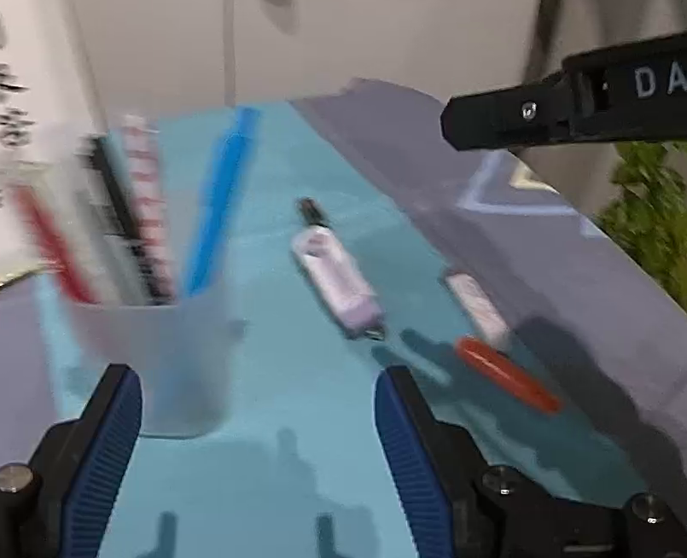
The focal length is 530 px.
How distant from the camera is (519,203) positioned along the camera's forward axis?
0.41m

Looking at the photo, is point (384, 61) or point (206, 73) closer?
point (206, 73)

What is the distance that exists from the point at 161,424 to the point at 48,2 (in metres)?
0.26

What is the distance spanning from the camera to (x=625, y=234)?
55.8cm

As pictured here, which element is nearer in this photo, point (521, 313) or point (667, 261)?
point (521, 313)

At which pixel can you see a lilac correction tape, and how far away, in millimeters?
(340, 277), 299 millimeters

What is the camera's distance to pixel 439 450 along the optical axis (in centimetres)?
9.1

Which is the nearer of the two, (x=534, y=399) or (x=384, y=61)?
(x=534, y=399)

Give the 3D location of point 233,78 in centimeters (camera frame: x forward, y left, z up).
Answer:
(64.9, 14.2, 26.8)

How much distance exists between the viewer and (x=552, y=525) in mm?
71

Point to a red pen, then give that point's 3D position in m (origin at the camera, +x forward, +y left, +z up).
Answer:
(49, 235), at (0.155, 0.098, 0.014)

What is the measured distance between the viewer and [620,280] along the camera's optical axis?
0.35 metres

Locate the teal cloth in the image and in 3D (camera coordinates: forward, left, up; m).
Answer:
(305, 508), at (0.216, 0.014, -0.101)

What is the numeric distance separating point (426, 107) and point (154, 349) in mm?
426

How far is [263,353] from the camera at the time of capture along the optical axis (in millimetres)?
276

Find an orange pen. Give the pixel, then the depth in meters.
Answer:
[506, 380], 0.270 meters

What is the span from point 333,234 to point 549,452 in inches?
7.12

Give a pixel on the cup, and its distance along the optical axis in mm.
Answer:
(169, 363), 192 mm

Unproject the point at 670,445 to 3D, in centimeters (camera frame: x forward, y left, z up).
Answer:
(25.0, -19.3, -9.8)

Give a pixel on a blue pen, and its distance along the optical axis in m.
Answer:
(216, 209), 0.191 m

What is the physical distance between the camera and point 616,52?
0.299ft

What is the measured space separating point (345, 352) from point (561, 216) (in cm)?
23.3

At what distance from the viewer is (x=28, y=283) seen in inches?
11.21
